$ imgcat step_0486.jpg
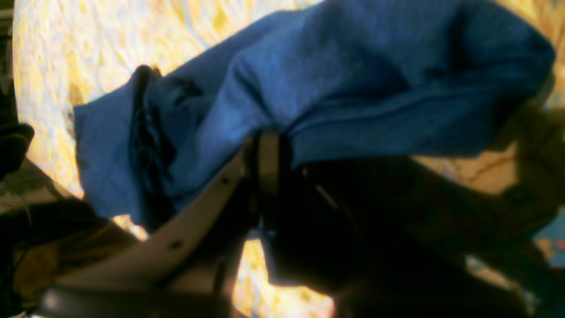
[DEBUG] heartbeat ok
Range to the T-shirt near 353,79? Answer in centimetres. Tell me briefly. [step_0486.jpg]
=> Looks like 9.8cm.
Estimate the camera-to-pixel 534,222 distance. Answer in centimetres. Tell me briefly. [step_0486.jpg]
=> Pixel 534,222 sits about 10.6cm away.
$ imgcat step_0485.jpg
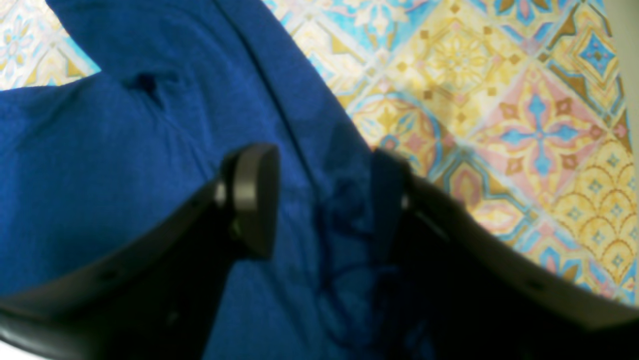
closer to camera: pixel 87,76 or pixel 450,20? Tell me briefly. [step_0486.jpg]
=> Pixel 450,20 is nearer.
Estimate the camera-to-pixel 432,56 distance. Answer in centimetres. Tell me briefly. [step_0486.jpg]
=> The depth is 8.7cm.
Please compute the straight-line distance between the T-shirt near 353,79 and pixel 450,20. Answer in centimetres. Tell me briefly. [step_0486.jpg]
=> Approximately 3.6cm.
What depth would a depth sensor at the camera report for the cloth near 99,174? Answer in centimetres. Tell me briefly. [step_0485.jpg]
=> Looks like 21.8cm.
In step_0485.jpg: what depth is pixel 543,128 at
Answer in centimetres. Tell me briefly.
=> Depth: 23.4cm.
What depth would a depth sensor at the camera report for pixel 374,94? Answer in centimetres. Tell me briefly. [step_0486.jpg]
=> 9.8cm.
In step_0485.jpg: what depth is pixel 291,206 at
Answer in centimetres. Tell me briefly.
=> About 21.2cm.
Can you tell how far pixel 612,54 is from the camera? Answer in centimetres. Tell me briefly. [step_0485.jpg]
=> I'd estimate 23.3cm.
